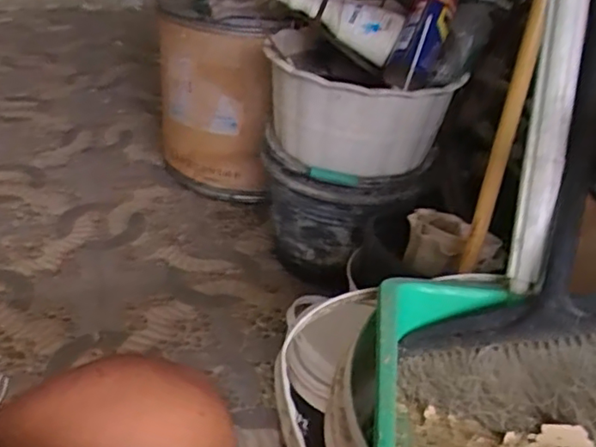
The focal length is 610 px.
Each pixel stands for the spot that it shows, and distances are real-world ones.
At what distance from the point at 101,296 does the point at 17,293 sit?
137 millimetres

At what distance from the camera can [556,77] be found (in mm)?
497

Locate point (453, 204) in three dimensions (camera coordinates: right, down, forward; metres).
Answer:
(0.275, -0.034, 1.086)

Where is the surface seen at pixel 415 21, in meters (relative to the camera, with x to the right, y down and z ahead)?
(0.175, -0.301, 0.914)

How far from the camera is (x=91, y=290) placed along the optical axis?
1.096 metres

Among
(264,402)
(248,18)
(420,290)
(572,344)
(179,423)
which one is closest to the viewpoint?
(179,423)

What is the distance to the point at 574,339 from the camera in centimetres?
47.0

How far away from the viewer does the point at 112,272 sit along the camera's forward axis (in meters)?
1.108

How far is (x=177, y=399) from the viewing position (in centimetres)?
31.0

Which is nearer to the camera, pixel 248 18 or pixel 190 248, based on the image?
pixel 248 18

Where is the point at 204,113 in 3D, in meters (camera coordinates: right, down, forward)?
(-0.189, -0.222, 1.244)

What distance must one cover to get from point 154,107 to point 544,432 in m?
1.475

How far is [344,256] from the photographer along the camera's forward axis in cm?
104.2

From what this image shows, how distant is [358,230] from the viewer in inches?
40.66

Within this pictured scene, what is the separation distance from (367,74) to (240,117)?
319mm

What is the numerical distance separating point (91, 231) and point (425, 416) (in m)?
0.895

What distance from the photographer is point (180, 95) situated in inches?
49.33

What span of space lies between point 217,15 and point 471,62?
1.612ft

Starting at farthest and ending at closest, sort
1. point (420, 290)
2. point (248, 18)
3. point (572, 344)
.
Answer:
1. point (248, 18)
2. point (420, 290)
3. point (572, 344)

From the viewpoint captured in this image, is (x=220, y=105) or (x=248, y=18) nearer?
(x=248, y=18)

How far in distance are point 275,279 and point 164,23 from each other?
22.43 inches

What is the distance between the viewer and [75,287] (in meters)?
1.099

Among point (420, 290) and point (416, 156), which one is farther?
point (416, 156)
